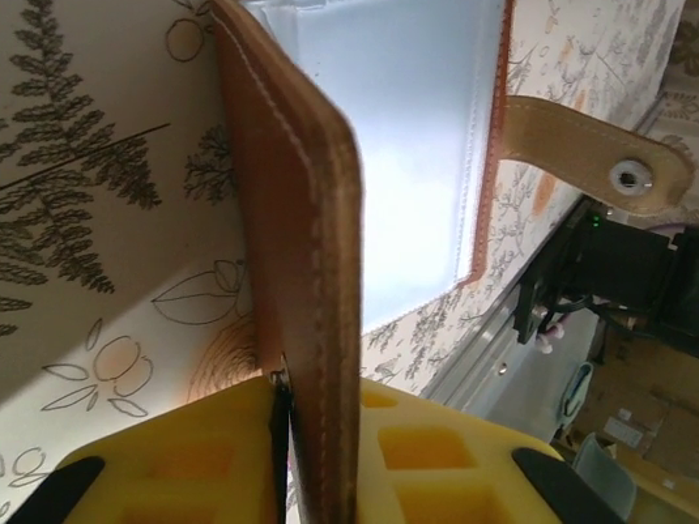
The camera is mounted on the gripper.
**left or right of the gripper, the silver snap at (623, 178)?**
Pretty sure it's right.

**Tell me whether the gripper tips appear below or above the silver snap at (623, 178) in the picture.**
In the picture, the gripper tips are below the silver snap at (623, 178).

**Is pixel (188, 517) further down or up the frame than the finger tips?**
In the frame, pixel (188, 517) appears further down.

